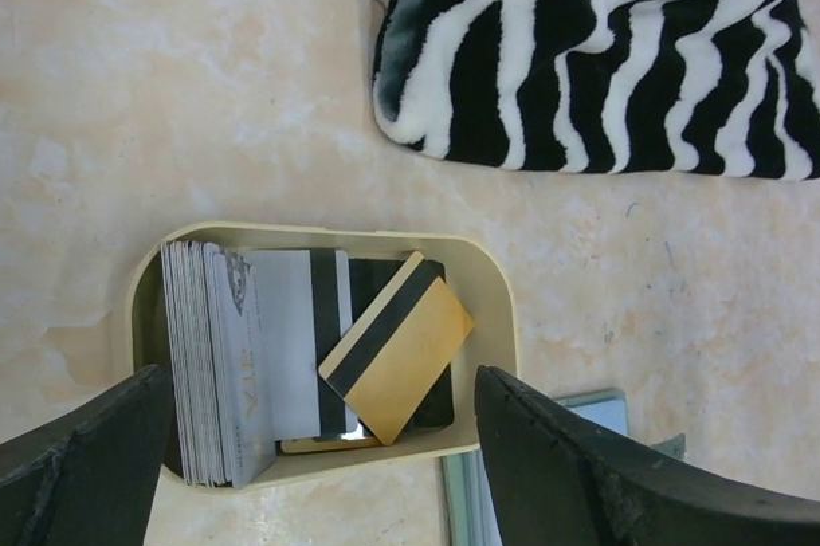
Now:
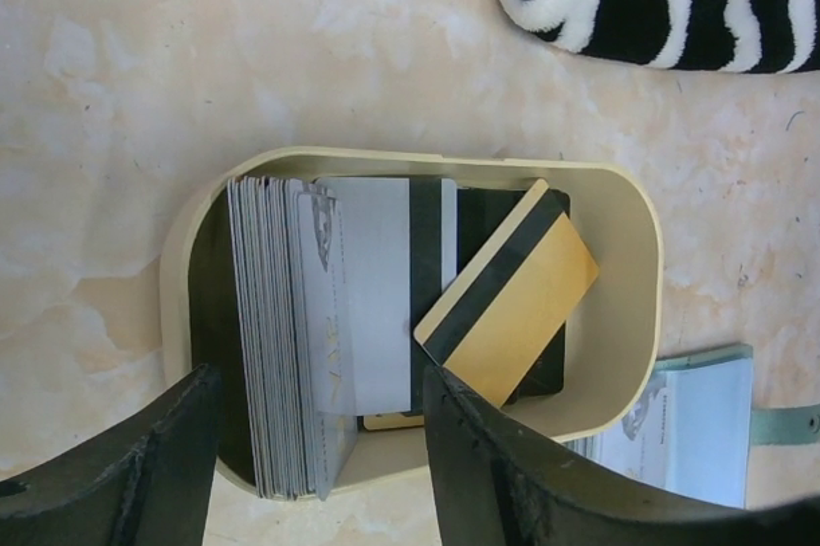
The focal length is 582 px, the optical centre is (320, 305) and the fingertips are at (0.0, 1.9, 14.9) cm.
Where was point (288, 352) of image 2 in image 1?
[208, 370]
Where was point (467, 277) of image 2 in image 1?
[361, 326]
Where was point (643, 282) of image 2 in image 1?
[505, 331]
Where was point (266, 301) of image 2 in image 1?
[190, 334]
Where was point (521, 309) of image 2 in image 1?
[408, 353]
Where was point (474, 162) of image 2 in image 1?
[355, 234]
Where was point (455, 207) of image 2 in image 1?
[348, 272]
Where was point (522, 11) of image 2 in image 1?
[392, 128]
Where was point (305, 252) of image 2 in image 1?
[221, 298]
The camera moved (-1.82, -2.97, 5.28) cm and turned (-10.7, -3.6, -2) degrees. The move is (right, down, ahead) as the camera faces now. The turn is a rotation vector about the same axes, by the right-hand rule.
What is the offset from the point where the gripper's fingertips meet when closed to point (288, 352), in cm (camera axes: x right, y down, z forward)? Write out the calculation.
In image 1: (208, 370)
Lens distortion: small
Without the rotation = (208, 370) rotated by (10.7, 3.6, 2) degrees = (246, 258)
Parallax in y = 258 - 352 = -94 px
Pixels from centre = 258 - 305 = -47 px
Depth = (focal length * move down - pixels from centre * move ahead) / parallax = (582 * (-2.97) - (-47) * 5.28) / (-94) = (-1728.54 - (-248.16)) / (-94) = -1480.38 / (-94) = 15.7 cm
Right of the camera = (x - centre x) * depth / focal length = (288 - 320) * 15.7 / 582 = -0.9 cm
Down from the camera = (y - centre y) * depth / focal length = (352 - 305) * 15.7 / 582 = 1.3 cm
Offset = (right, down, depth) - fingertips = (-0.9, 1.3, 15.7) - (0.0, 1.9, 14.9) = (-0.9, -0.6, 0.8) cm
Would closing now pinch that exact spot? maybe
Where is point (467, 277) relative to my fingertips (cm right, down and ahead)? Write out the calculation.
In image 1: (361, 326)
Lens distortion: small
Without the rotation = (361, 326) rotated by (10.7, 3.6, 2) degrees = (400, 219)
Parallax in x = 400 - 467 = -67 px
Pixels from centre = 400 - 320 = 80 px
Depth = (focal length * move right - pixels from centre * move ahead) / parallax = (582 * (-1.82) - 80 * 5.28) / (-67) = (-1059.24 - 422.4) / (-67) = -1481.64 / (-67) = 22.1 cm
Right of the camera = (x - centre x) * depth / focal length = (467 - 320) * 22.1 / 582 = 5.6 cm
Down from the camera = (y - centre y) * depth / focal length = (277 - 305) * 22.1 / 582 = -1.1 cm
Offset = (right, down, depth) - fingertips = (5.6, -1.1, 22.1) - (0.0, 1.9, 14.9) = (5.6, -3.0, 7.2) cm
Would closing now pinch that exact spot? no
